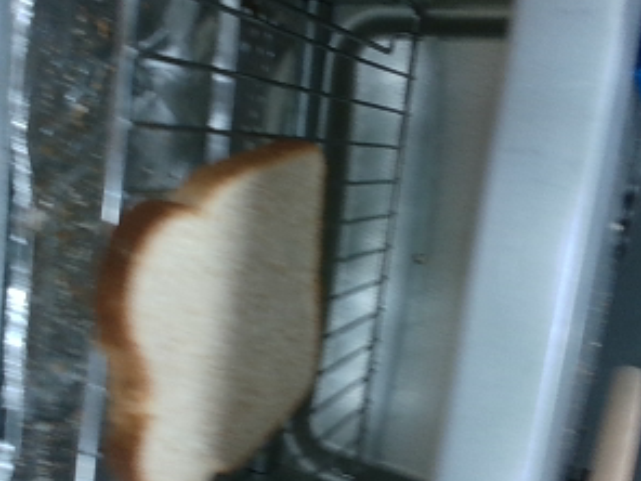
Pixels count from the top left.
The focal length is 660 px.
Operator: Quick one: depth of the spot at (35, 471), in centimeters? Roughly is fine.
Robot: The spot at (35, 471) sits about 25cm away.
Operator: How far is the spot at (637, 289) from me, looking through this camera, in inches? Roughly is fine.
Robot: Maybe 17in.
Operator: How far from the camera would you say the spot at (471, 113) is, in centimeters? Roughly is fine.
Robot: That's 36cm.
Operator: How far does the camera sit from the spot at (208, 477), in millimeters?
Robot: It's about 210mm away.
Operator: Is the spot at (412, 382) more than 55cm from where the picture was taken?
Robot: no
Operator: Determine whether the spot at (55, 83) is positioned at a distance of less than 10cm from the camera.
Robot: no
